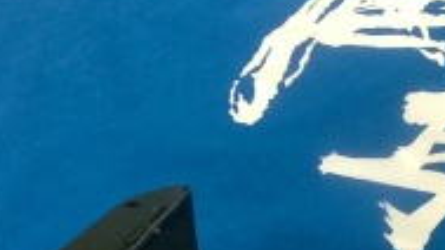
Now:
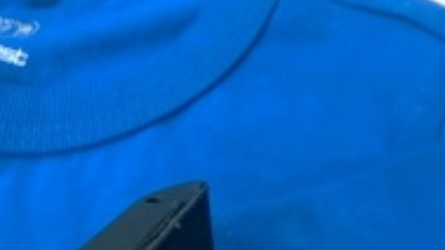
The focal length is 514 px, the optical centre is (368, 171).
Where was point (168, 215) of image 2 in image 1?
on the gripper
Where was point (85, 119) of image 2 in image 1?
out of view
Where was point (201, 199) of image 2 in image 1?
on the gripper
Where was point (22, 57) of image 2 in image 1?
out of view
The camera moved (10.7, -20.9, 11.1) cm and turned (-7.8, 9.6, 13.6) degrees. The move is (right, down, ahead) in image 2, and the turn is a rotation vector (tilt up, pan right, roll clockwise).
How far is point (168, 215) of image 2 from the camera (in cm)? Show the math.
Match in image 1: it moves with the camera, so can't triangulate
Depth: about 7.5 cm
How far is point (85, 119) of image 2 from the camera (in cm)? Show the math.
Match in image 1: out of view, so can't triangulate
Depth: about 11.7 cm
